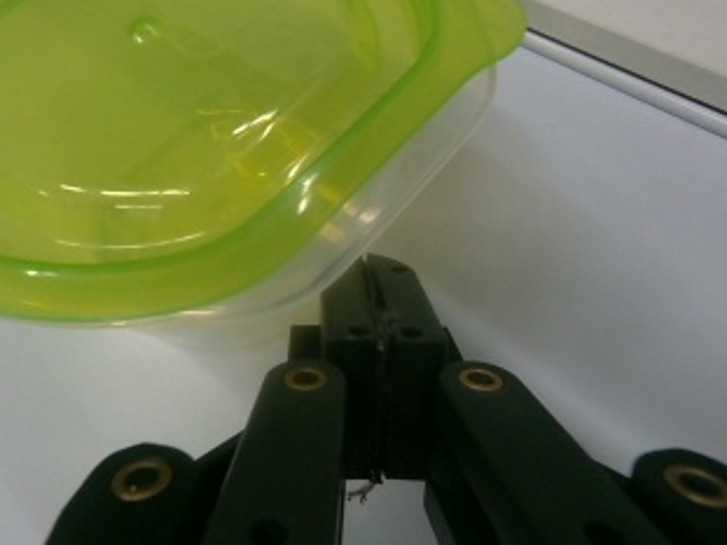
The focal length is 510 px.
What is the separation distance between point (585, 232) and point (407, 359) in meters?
0.08

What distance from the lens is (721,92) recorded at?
0.14 metres

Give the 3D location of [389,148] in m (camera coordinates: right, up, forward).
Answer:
(0.006, 0.030, 0.126)

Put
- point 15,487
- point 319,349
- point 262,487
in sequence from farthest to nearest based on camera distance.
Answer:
point 15,487 → point 319,349 → point 262,487

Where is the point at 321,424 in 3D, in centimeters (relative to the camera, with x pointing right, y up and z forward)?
(-0.5, -1.9, 6.2)

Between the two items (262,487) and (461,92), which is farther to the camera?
(461,92)

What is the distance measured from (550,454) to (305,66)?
131 millimetres

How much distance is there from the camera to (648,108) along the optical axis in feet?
0.49

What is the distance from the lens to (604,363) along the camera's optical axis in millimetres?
116

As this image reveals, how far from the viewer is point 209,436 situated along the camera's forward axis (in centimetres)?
10.1

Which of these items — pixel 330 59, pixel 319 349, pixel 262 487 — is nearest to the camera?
pixel 262 487

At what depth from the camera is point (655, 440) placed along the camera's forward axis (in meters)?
0.11

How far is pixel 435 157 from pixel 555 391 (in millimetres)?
63

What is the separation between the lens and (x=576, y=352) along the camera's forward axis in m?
0.12

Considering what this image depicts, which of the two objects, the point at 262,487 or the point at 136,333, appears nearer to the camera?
the point at 262,487

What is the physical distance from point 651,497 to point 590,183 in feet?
0.32

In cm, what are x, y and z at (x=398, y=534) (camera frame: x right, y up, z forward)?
(0.7, -5.1, 9.9)

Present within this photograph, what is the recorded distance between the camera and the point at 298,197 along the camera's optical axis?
115 mm

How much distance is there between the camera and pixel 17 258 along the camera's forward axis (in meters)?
0.11

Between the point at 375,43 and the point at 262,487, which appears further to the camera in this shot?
the point at 375,43

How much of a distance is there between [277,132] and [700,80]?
0.11 m

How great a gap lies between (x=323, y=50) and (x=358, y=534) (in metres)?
0.13

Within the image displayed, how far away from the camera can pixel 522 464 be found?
0.189ft
